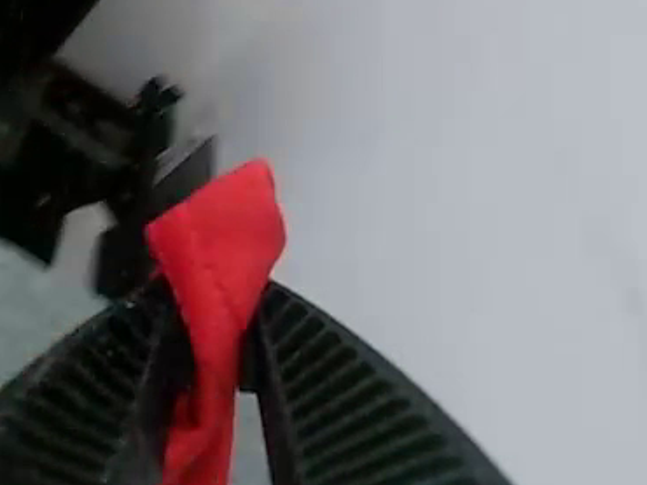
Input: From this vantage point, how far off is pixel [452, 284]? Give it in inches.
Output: 26.2 inches
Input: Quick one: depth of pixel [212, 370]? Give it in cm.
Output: 12.8 centimeters
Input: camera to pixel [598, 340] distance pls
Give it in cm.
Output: 54.6 centimeters
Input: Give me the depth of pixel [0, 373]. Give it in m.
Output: 0.455 meters
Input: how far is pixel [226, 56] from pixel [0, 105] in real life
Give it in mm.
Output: 383 millimeters
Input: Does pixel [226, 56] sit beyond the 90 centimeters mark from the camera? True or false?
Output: True
